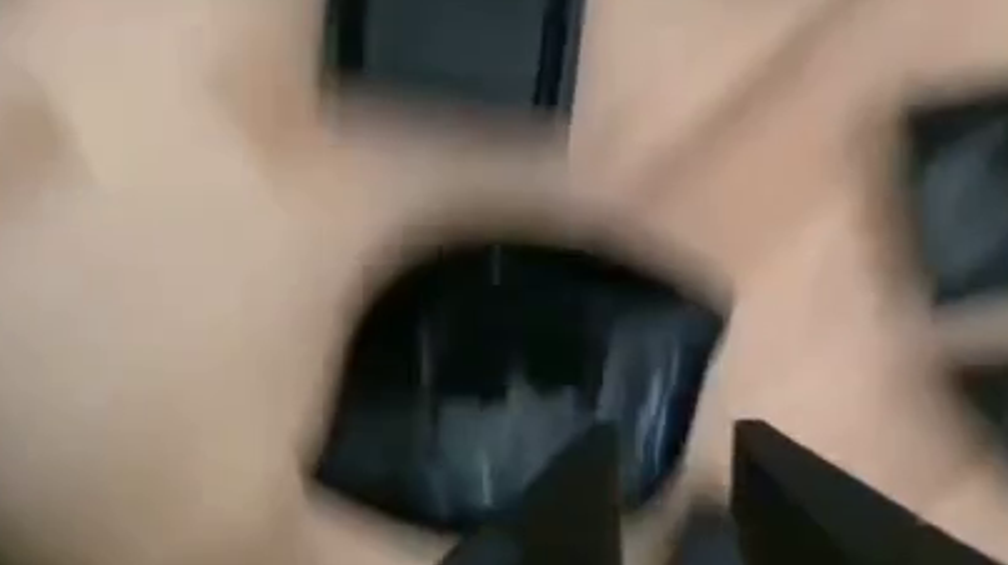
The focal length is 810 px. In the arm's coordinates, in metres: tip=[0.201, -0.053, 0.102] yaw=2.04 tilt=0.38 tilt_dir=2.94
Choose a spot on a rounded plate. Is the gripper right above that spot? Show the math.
Rounded plate: pixel (509, 376)
Where the gripper would land: (560, 379)
Error right in the picture ~ -0.013 m
Error up in the picture ~ 0.001 m
Picture right, in the arm's axes = (cos(yaw), sin(yaw)) = (cos(2.04), sin(2.04)) = (-0.452, 0.892)
Picture up, in the arm's axes = (-sin(yaw), cos(yaw)) = (-0.892, -0.452)
Move = error right * picture right + error up * picture up = -0.013 * (-0.452, 0.892) + 0.001 * (-0.892, -0.452) = (0.005, -0.012) m
Target = tip + move = (0.201, -0.053) + (0.005, -0.012) = (0.206, -0.065) m
Length of the move = sqrt(0.005**2 + (-0.012)**2) = 0.013 m
Lined up (within 0.02 m)? 0.013 < 0.02, so yes
